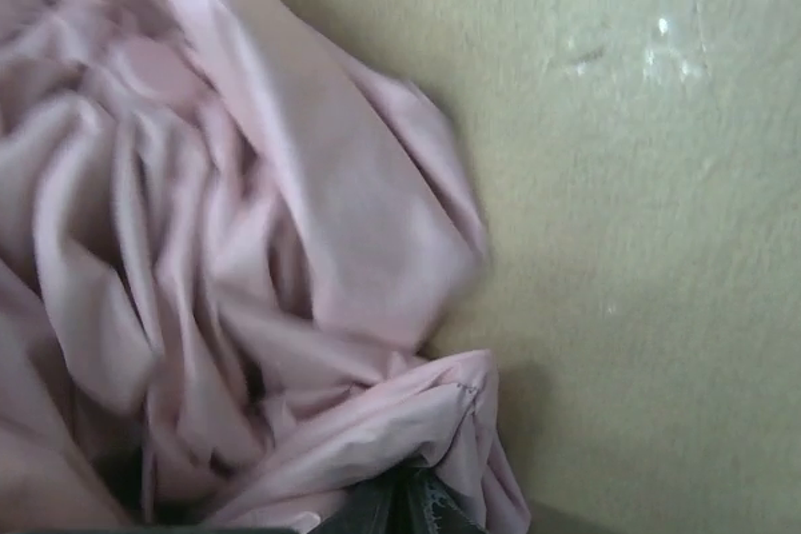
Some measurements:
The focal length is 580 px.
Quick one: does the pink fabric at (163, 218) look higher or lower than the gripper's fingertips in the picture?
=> higher
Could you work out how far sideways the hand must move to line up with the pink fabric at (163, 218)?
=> left by 5.1 centimetres
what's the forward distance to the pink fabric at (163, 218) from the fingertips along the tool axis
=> 2.5 centimetres
